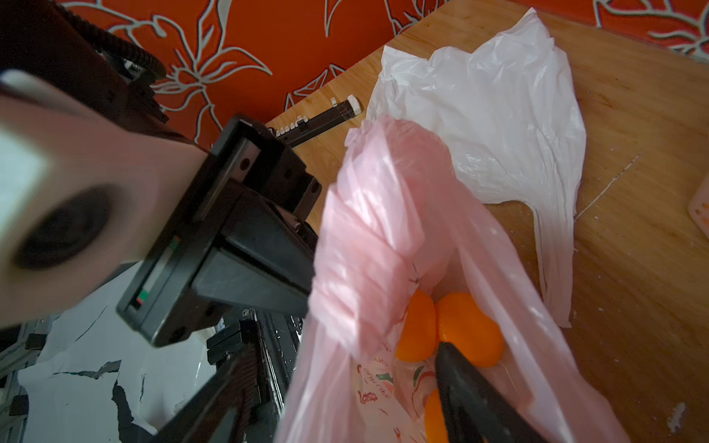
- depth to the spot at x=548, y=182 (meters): 0.325
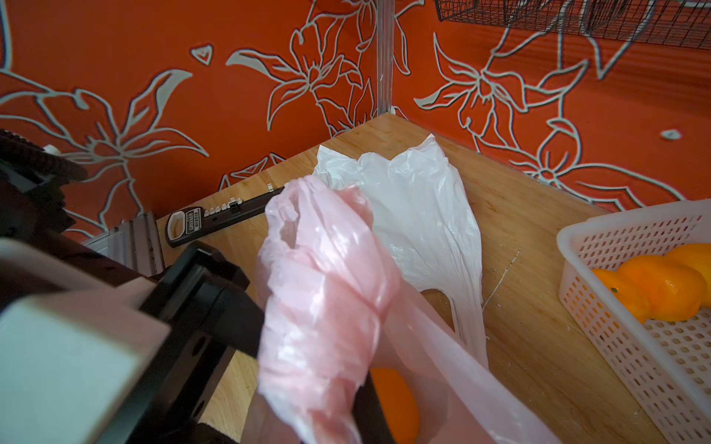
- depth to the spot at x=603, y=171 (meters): 0.467
